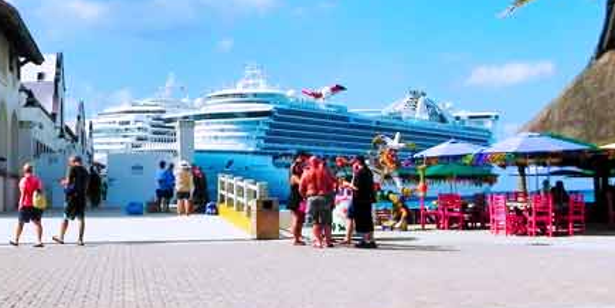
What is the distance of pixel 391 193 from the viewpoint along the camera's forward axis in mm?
21725

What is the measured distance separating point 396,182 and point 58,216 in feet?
29.1

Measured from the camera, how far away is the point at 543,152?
19819mm

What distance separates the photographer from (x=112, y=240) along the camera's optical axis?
54.4 ft

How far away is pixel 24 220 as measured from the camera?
49.5 feet

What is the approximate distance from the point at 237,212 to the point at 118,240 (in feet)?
14.4

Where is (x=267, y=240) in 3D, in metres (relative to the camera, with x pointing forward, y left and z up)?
(17.03, 0.73, -1.54)

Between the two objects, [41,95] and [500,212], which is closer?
[500,212]

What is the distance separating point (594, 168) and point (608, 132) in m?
4.34

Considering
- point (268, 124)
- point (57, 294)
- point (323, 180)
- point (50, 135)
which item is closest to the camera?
point (57, 294)

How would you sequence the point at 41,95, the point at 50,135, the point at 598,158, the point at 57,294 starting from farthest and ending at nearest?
the point at 41,95
the point at 50,135
the point at 598,158
the point at 57,294

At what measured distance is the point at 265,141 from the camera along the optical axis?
6576 centimetres

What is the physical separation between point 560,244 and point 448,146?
6451mm

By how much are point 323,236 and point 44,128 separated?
2981 centimetres

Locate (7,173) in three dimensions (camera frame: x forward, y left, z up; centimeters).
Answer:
(3060, 985, -67)

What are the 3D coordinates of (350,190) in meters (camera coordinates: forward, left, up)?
(17.26, -0.76, -0.66)

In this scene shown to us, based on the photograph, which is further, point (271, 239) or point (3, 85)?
point (3, 85)

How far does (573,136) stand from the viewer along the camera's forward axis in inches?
1118

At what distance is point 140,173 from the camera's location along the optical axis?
33704 millimetres

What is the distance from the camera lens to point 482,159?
2105 centimetres

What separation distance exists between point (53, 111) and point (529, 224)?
40.9 metres

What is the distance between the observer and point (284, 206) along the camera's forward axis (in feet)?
187

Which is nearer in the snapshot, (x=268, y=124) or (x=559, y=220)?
(x=559, y=220)
